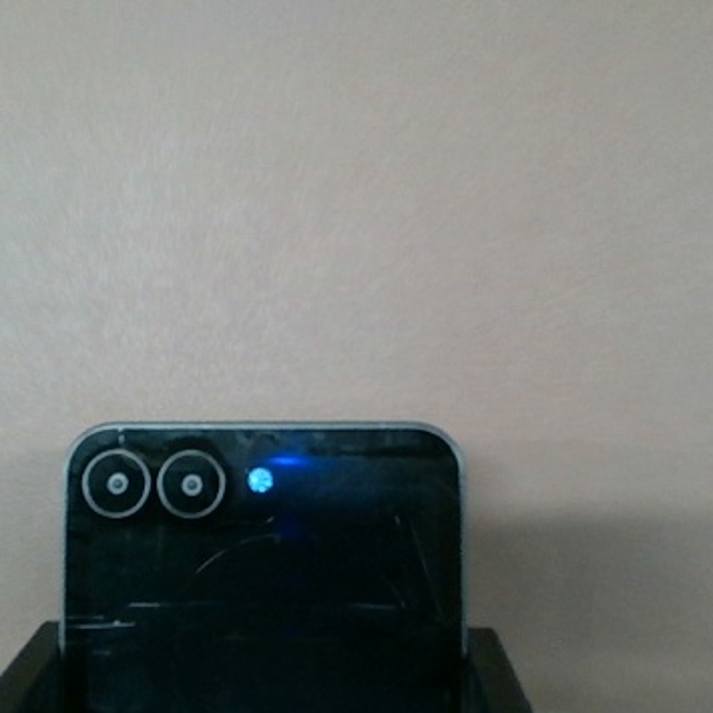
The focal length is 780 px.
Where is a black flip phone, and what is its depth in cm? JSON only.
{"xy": [266, 607], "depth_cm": 14.1}
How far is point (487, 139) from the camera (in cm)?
18.8
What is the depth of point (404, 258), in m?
0.186
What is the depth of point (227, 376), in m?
0.185
